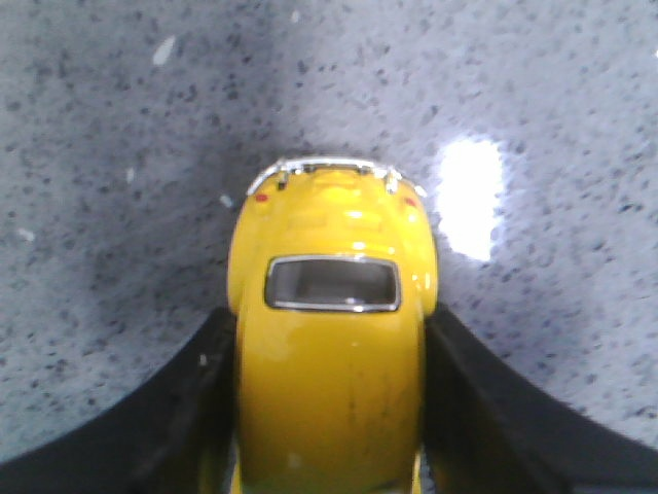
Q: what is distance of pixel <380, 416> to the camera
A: About 6.9 cm.
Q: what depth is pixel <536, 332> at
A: About 12.8 cm.
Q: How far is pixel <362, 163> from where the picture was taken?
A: About 11.7 cm.
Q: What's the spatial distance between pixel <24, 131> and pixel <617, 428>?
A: About 16.5 cm.
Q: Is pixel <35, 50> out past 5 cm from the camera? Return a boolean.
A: True
